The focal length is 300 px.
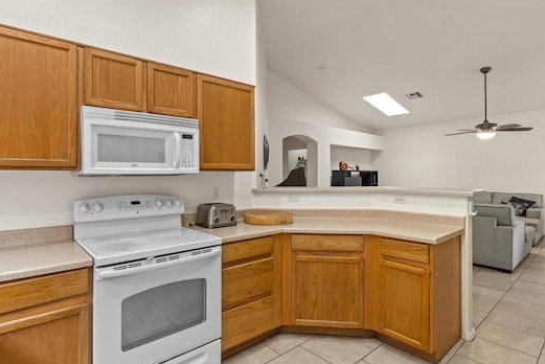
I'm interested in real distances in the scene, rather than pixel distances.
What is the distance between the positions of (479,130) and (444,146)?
3.27 m

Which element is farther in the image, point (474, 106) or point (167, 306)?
point (474, 106)

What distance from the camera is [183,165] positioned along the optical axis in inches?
81.2

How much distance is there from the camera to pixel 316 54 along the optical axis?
498 centimetres

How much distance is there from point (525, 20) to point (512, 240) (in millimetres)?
2659

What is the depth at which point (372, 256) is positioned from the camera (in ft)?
7.59

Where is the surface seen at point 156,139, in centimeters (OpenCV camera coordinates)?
(-78, -28, 197)

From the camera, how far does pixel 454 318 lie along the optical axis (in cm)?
237

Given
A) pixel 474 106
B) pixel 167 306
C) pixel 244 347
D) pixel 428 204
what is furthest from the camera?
pixel 474 106

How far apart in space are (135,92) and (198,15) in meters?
1.11

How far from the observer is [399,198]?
2.77 meters

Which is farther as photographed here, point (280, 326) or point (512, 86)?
point (512, 86)

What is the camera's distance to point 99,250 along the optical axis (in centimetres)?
160

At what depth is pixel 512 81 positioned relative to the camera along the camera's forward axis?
5.39m

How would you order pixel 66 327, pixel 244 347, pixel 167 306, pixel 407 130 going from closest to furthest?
1. pixel 66 327
2. pixel 167 306
3. pixel 244 347
4. pixel 407 130

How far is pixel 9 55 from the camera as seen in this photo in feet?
4.90

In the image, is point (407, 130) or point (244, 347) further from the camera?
point (407, 130)

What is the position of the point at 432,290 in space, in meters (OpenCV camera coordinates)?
(1.03, 0.70, 2.04)

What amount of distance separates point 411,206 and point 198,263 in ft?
6.21

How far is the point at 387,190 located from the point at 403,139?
6.24 metres

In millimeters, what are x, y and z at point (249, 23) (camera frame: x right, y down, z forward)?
(-233, -1548, 2963)

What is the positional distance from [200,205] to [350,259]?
125cm

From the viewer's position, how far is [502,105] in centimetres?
643
